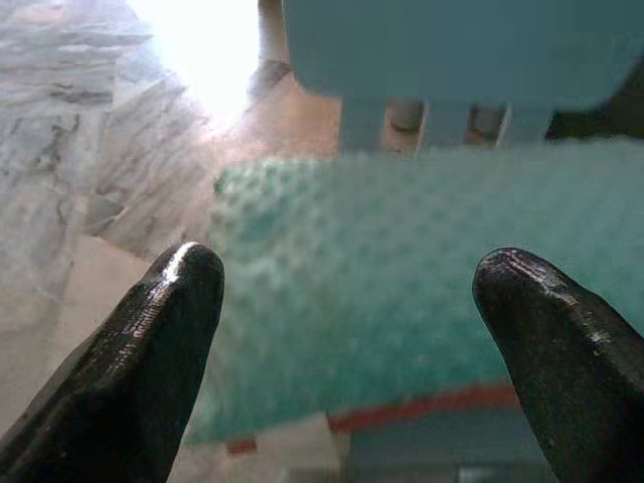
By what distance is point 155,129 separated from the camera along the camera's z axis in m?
1.11

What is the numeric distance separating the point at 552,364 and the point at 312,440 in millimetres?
208

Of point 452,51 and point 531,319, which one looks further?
point 452,51

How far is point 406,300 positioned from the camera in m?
0.25

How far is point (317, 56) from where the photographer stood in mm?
377

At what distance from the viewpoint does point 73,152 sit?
1.02m

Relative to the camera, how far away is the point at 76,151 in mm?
1026

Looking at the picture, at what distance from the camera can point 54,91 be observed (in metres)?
1.20

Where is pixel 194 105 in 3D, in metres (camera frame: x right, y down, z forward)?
(-0.390, -0.394, 1.199)

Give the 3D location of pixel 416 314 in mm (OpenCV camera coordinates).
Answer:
(54, 46, 245)

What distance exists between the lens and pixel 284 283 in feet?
0.85

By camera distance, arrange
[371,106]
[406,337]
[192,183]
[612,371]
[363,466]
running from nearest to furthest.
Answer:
1. [612,371]
2. [406,337]
3. [363,466]
4. [371,106]
5. [192,183]

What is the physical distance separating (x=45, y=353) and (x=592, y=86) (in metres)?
0.89

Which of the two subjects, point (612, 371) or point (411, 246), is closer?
point (612, 371)

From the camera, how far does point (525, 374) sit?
0.273 ft

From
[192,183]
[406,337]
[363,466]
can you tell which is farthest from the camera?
[192,183]

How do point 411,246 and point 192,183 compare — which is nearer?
point 411,246

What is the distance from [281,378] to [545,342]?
0.614 ft

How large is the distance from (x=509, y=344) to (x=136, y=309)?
7.7cm

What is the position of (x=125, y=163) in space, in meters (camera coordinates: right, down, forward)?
(-0.503, -0.188, 1.012)

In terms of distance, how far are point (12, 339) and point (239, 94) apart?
87.4cm

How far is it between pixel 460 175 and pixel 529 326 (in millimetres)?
266

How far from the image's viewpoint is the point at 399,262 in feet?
0.87
